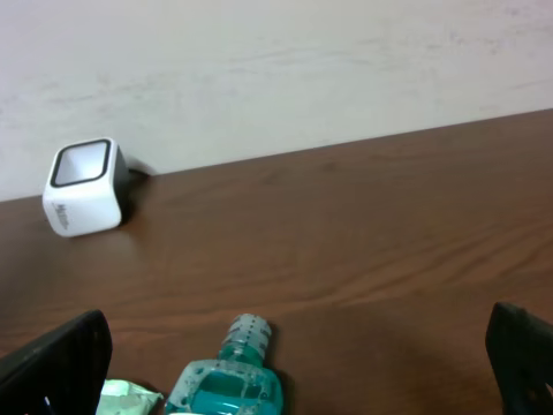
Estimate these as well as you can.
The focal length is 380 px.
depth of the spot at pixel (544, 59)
537 mm
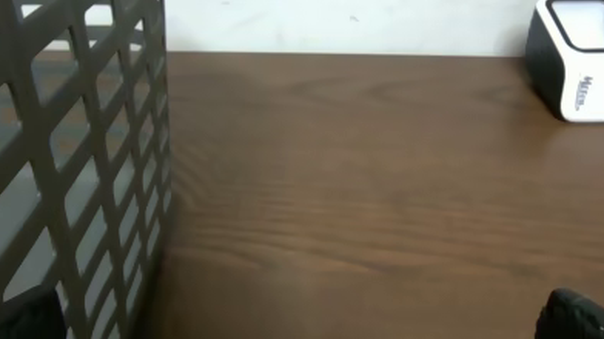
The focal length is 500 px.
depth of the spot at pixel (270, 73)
549 mm
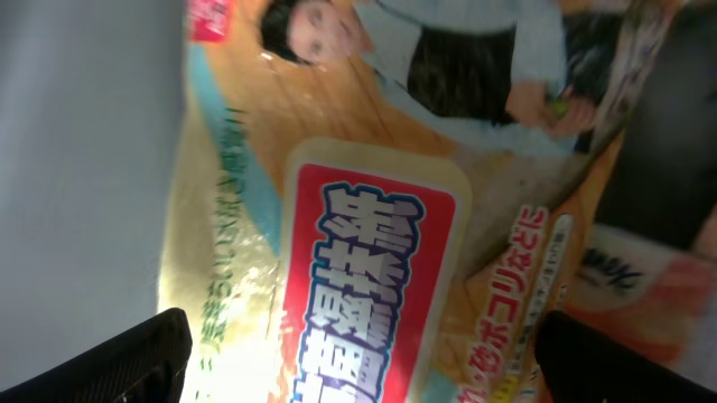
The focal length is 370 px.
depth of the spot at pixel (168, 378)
91 mm
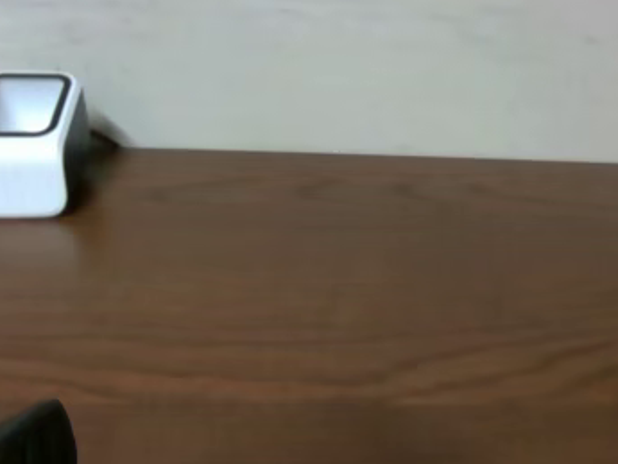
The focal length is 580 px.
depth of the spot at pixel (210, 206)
509 mm
